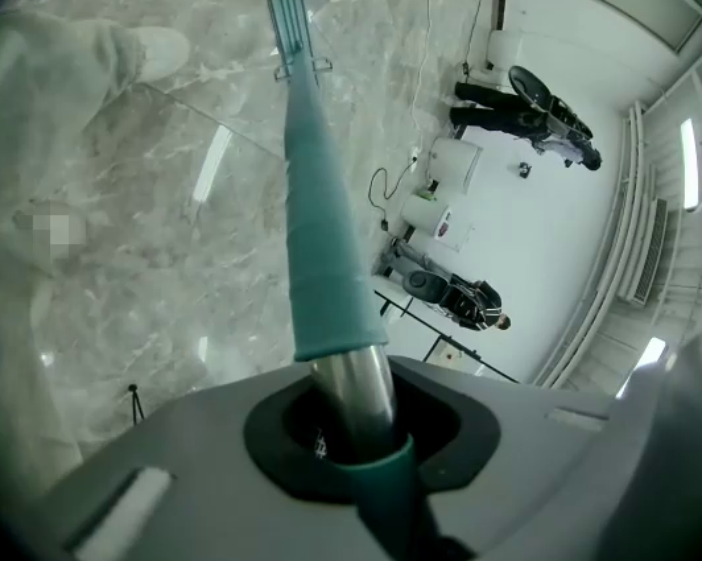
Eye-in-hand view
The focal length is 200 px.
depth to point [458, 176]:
5 feet
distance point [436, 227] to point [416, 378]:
7 feet
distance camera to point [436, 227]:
6 feet
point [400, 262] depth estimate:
7 feet
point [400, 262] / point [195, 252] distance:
6 feet
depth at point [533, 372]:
7 feet
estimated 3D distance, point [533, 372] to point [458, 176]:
9 feet
